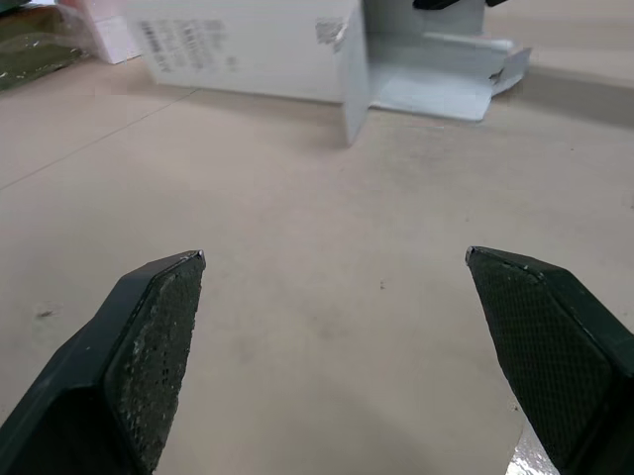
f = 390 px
* **sensor-to-surface at x=538, y=301 distance:** 2.8 inches
* **Euclidean distance the surface at x=330, y=383 to the surface at x=279, y=116:** 9.1 inches
* **the surface at x=385, y=379 depth:** 5.2 inches
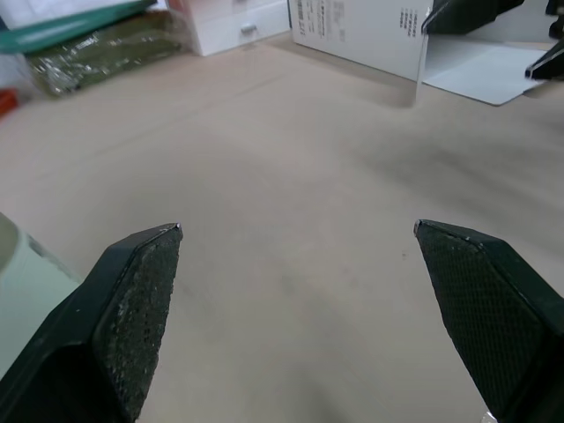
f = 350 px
* **sensor-to-surface at x=118, y=159 distance:** 12.6 inches
* **Euclidean distance the surface at x=389, y=89 to the surface at x=118, y=159:** 10.9 inches
* **the surface at x=342, y=202 depth:** 9.3 inches
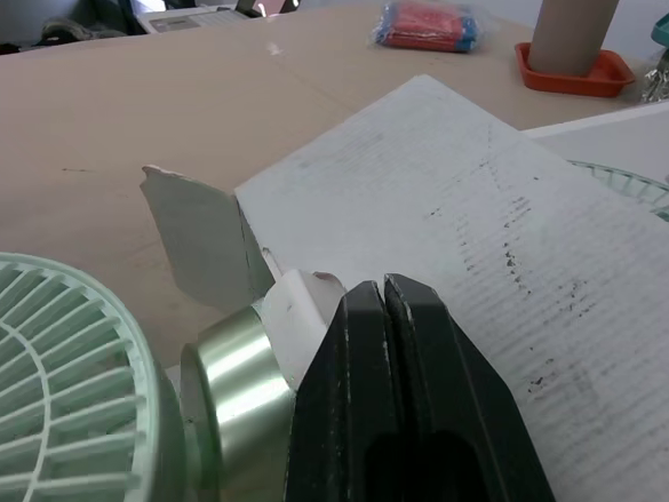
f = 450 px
* **sensor-to-surface at x=629, y=213 distance:** 4.3 inches
* **Euclidean distance the surface at x=435, y=326 to the surface at x=508, y=305:** 1.3 inches
* **the surface at x=508, y=305 depth:** 3.9 inches
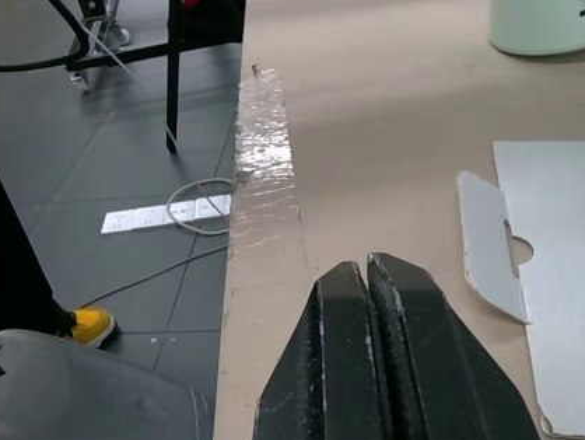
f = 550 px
* **sensor-to-surface at x=416, y=320 distance:** 2.8 inches
* **Euclidean distance the surface at x=256, y=248 to the surface at x=451, y=203:** 3.1 inches
* **the surface at x=282, y=426 depth:** 2.5 inches
